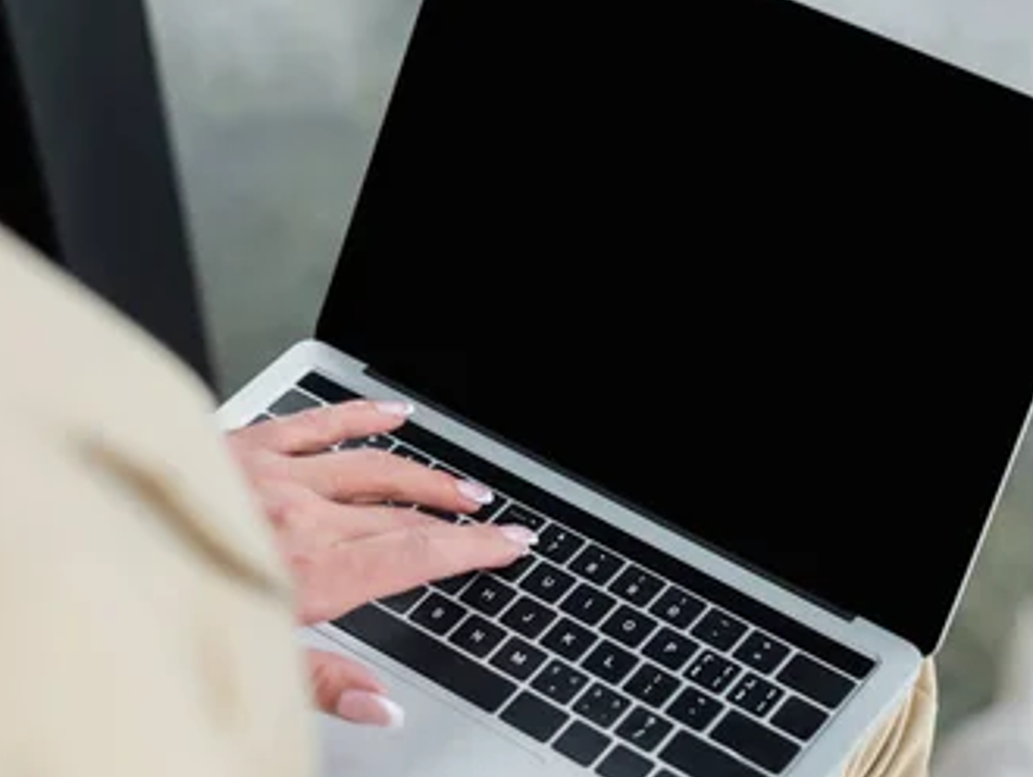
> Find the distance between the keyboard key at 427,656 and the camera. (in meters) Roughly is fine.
1.43 meters
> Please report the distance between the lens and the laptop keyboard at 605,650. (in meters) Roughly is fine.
1.43 meters
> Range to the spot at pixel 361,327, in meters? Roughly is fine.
1.52 meters
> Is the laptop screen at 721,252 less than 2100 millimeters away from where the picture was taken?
Yes
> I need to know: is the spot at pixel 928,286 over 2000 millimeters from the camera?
No
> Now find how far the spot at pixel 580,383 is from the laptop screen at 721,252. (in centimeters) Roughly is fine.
8 centimeters
